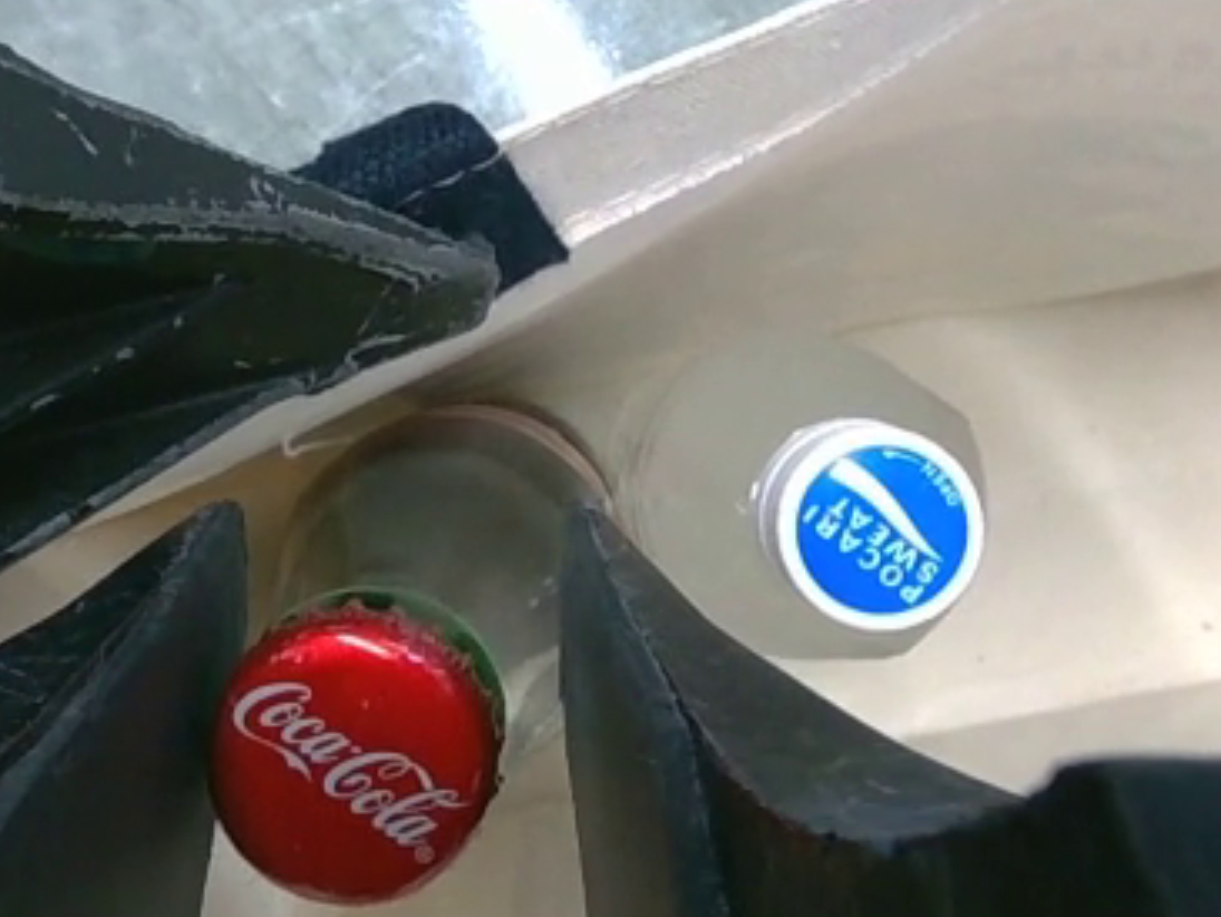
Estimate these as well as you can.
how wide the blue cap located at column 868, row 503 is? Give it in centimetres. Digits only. 3.2
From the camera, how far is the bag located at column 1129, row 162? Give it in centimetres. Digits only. 25.6
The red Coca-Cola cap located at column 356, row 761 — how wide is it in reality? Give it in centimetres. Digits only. 2.6
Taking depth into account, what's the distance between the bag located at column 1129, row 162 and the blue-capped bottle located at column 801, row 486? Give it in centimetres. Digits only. 12.0
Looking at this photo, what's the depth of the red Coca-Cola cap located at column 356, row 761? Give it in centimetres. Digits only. 11.9
